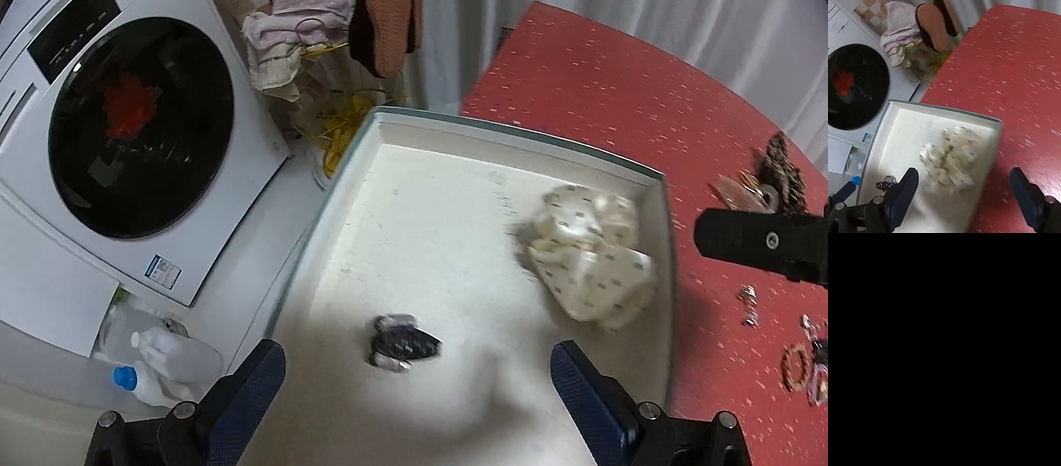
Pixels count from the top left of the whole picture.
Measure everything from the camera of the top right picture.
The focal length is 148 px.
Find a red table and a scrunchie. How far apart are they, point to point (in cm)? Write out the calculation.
Red table: pixel (1027, 69), depth ~ 20.8 cm
Scrunchie: pixel (951, 158), depth ~ 17.5 cm
Difference across the image ~ 17.9 cm
Depth difference = 20.8 - 17.5 = 3.3 cm
Total distance = sqrt(difference across the image**2 + depth difference**2) = sqrt(17.9**2 + 3.3**2) = 18.2 cm
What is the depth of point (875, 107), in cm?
78.1
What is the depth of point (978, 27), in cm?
27.9
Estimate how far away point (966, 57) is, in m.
0.258
